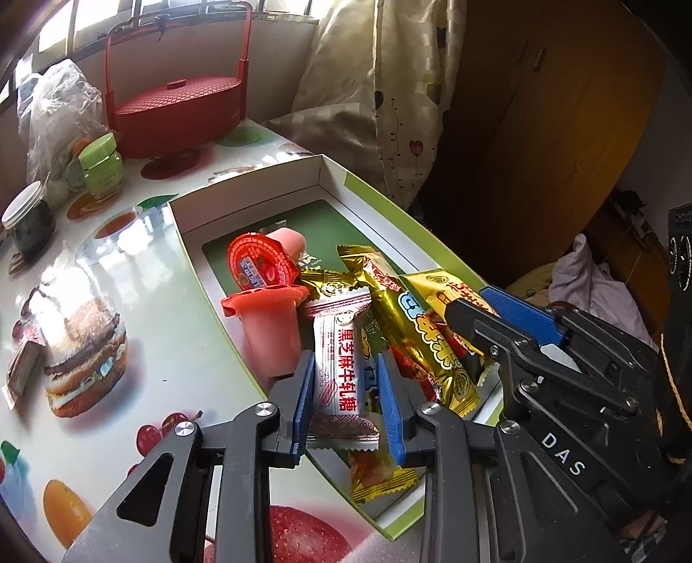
depth of the shallow white-and-green box at (260, 199): 0.221 m
depth of the white sesame nougat sweet at (335, 373): 0.108 m
depth of the red lidded basket at (173, 108): 0.222 m
depth of the spot at (369, 379): 0.116 m
